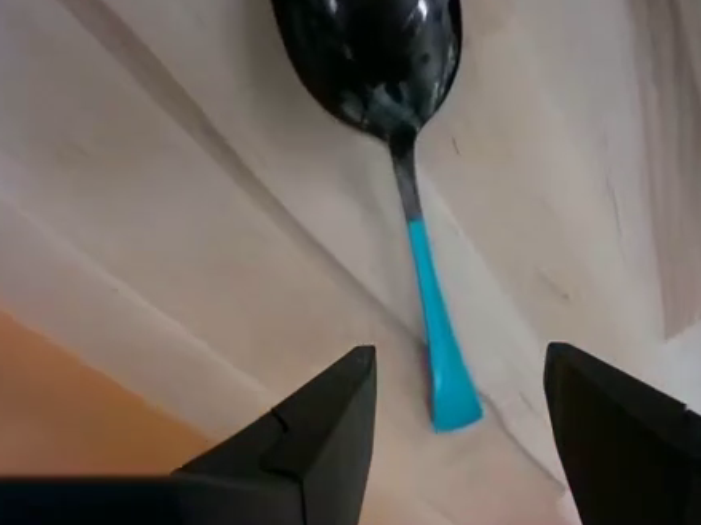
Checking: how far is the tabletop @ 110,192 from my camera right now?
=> Roughly 0.147 m from the viewpoint.
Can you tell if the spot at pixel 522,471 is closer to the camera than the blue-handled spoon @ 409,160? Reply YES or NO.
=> NO
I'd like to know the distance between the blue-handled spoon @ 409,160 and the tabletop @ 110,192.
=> Close to 0.081 m.
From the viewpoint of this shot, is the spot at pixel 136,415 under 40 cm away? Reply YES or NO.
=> YES
